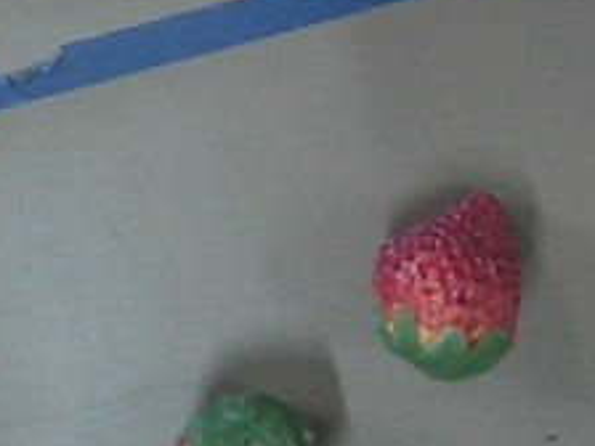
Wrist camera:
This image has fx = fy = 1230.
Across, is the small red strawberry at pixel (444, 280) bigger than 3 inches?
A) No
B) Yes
A
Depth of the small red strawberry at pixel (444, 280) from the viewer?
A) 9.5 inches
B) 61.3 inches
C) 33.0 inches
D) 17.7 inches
A
